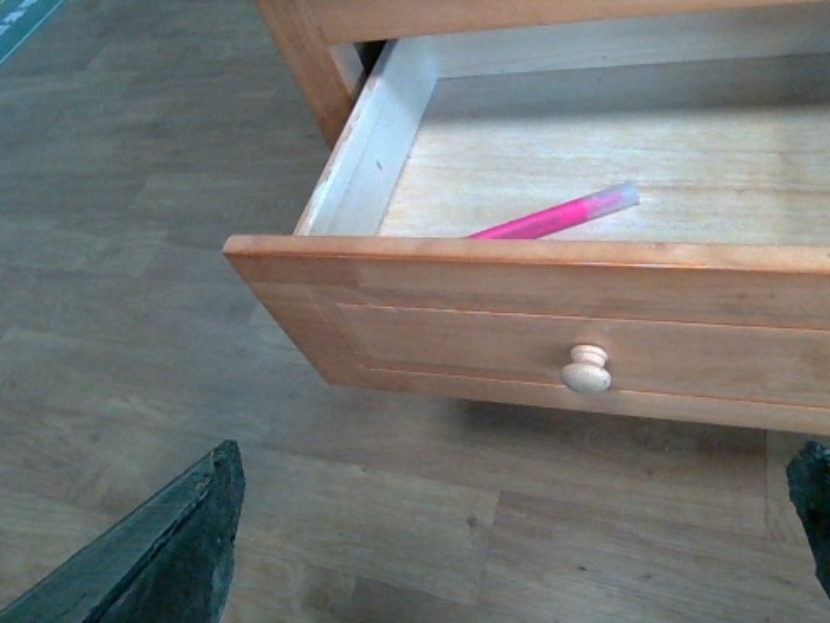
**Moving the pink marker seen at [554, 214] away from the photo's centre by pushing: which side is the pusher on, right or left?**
left

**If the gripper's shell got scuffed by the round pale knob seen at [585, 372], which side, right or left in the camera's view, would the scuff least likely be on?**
left

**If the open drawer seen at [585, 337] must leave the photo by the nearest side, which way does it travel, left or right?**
right

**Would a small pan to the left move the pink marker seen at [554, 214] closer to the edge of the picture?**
yes

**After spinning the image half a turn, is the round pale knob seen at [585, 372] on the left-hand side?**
yes

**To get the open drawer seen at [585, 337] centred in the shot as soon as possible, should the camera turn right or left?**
right

